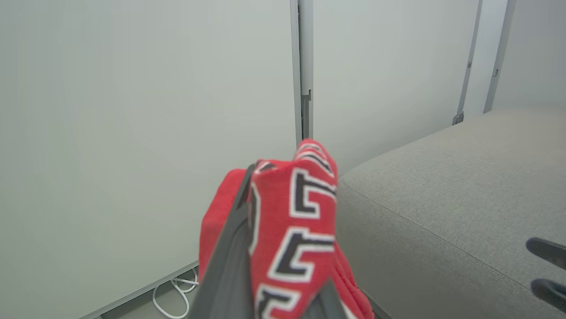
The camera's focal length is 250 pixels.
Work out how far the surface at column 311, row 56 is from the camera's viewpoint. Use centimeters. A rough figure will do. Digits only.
71
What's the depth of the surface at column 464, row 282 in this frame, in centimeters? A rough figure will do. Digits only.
35
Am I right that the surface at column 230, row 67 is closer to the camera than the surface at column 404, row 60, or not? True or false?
True.
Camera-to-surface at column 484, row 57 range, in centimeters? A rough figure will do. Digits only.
114
